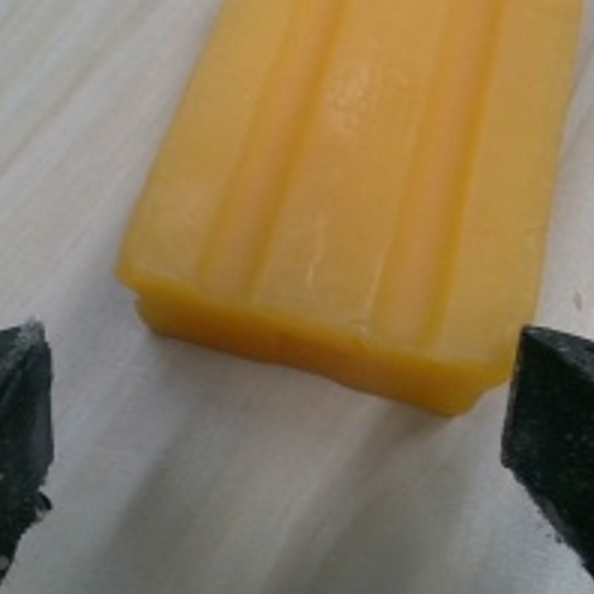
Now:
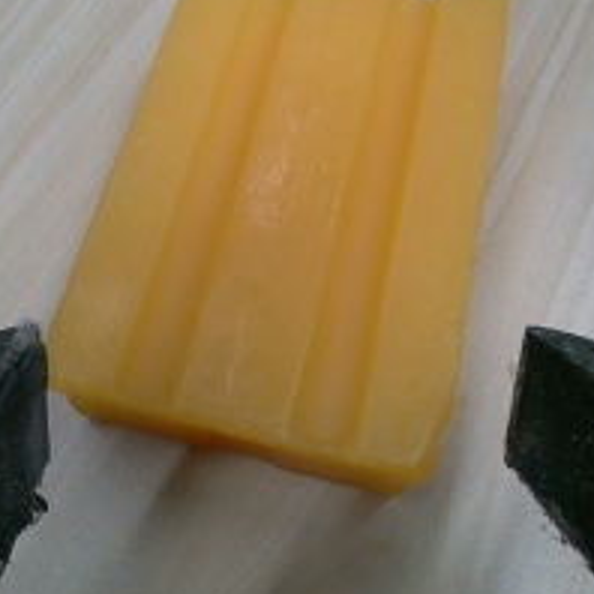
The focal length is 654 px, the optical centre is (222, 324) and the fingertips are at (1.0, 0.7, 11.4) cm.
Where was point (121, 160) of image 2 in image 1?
[200, 68]
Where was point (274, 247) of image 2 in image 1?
[354, 153]
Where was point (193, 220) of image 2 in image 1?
[271, 128]
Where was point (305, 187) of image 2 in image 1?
[385, 98]
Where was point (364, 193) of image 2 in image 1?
[444, 106]
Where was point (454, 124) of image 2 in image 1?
[535, 44]
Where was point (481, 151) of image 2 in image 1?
[562, 71]
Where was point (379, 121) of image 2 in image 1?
[459, 40]
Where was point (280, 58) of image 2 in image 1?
out of view
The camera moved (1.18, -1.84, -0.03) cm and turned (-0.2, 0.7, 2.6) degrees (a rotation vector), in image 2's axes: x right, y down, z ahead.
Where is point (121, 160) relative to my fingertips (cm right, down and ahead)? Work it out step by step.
Same point in image 1: (200, 68)
Lens distortion: small
Corrected for the turn = (200, 68) rotated by (0.2, -0.7, -2.6) degrees = (180, 67)
Disparity in y = 67 − 160 = -93 px
Pixels from centre = 67 − 324 = -257 px
Depth = (focal length × move down − pixels from centre × move ahead) / disparity = (654 × (-1.84) − (-257) × (-0.03)) / (-93) = (-1203.36 − 7.71) / (-93) = -1211.07 / (-93) = 13.0 cm
Right of the camera = (x − centre x) × depth / focal length = (121 − 222) × 13.0 / 654 = -2.0 cm
Down from the camera = (y − centre y) × depth / focal length = (160 − 324) × 13.0 / 654 = -3.3 cm
From the fingertips = (right, down, depth) − fingertips = (-2.0, -3.3, 13.0) − (1.0, 0.7, 11.4) = (-3.0, -4.0, 1.6) cm
Would closing now pinch that exact spot? no
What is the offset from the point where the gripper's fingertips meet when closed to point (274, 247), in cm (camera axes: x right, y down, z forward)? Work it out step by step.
Same point in image 1: (354, 153)
Lens distortion: small
Corrected for the turn = (354, 153) rotated by (0.2, -0.7, -2.6) degrees = (338, 145)
Disparity in y = 145 − 247 = -102 px
Pixels from centre = 145 − 324 = -179 px
Depth = (focal length × move down − pixels from centre × move ahead) / disparity = (654 × (-1.84) − (-179) × (-0.03)) / (-102) = (-1203.36 − 5.37) / (-102) = -1208.73 / (-102) = 11.9 cm
Right of the camera = (x − centre x) × depth / focal length = (274 − 222) × 11.9 / 654 = 0.9 cm
Down from the camera = (y − centre y) × depth / focal length = (247 − 324) × 11.9 / 654 = -1.4 cm
From the fingertips = (right, down, depth) − fingertips = (0.9, -1.4, 11.9) − (1.0, 0.7, 11.4) = (-0.1, -2.1, 0.5) cm
Would closing now pinch that exact spot? no
